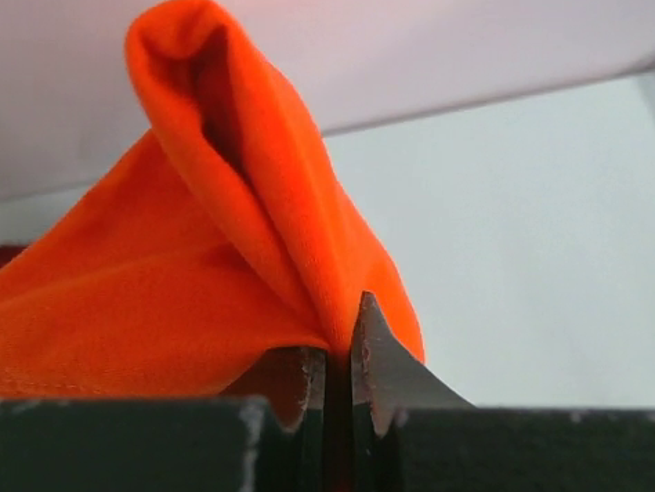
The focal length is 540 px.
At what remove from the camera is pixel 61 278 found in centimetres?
13.1

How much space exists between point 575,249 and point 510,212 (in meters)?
0.079

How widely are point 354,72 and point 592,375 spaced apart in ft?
1.156

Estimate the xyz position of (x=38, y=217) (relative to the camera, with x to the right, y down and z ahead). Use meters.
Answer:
(-0.215, -0.022, 0.406)

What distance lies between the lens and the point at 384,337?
0.108 m

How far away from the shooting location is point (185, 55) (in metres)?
0.112

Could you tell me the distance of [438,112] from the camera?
21.10 inches

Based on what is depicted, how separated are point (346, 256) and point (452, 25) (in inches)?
12.72

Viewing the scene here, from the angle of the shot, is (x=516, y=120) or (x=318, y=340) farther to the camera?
(x=516, y=120)

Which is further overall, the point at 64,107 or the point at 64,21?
the point at 64,107

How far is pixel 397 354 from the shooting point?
0.099 m

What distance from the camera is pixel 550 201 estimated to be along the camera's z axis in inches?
21.31

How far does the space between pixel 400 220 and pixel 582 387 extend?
0.230m

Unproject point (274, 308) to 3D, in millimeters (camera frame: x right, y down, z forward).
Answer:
(-11, 12, 109)

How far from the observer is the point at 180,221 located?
0.129 m

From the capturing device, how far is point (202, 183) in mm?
109

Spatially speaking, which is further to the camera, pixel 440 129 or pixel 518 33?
pixel 440 129

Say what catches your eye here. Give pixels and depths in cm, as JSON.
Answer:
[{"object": "cloth", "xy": [220, 254], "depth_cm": 12.0}]
